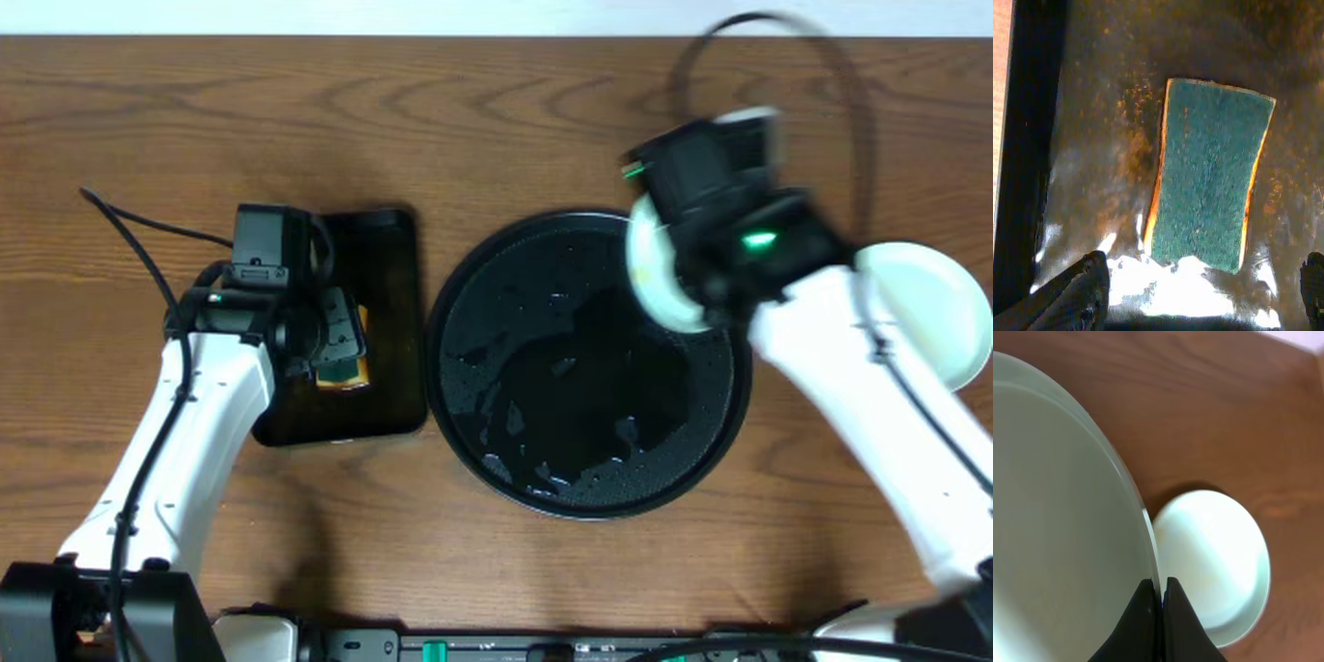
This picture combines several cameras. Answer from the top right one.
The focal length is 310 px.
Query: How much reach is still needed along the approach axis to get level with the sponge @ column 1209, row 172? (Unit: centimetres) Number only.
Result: 6.0
